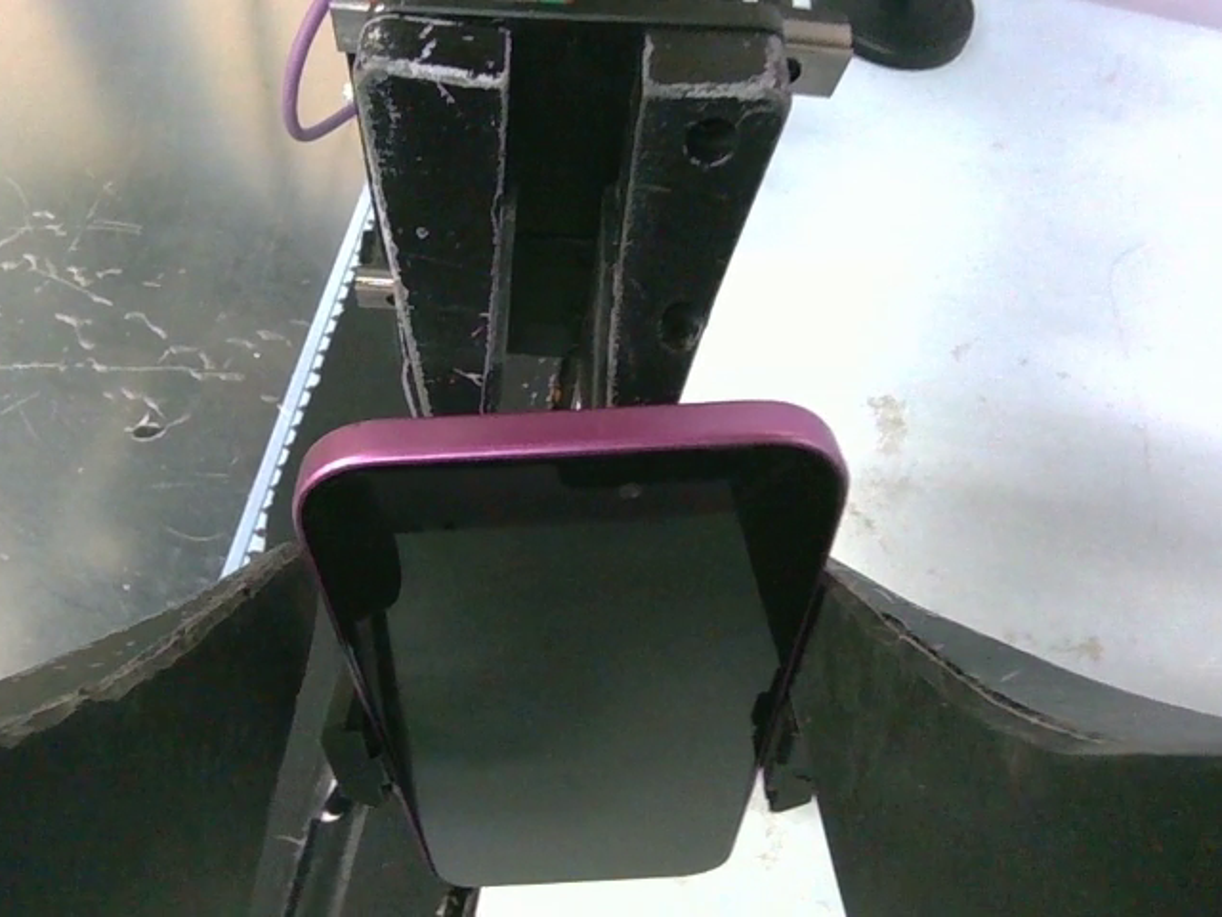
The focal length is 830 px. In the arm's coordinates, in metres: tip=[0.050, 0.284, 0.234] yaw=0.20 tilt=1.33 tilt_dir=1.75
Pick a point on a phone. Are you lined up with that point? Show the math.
Phone: pixel (568, 554)
Going straight down, the gripper lands at: (539, 558)
Gap right in the image: about 0.001 m
Gap up in the image: about -0.012 m
Image right, in the arm's axes = (cos(yaw), sin(yaw)) = (cos(0.20), sin(0.20)) = (0.980, 0.199)
Image up, in the arm's axes = (-sin(yaw), cos(yaw)) = (-0.199, 0.980)
Move = gap right * image right + gap up * image up = 0.001 * (0.980, 0.199) + (-0.012) * (-0.199, 0.980) = (0.003, -0.012) m
Goal = tip + move = (0.050, 0.284) + (0.003, -0.012) = (0.053, 0.272) m
Length of the move = sqrt(0.003^2 + (-0.012)^2) = 0.012 m
Lined up (within 0.02 m)? 0.012 < 0.02, so yes
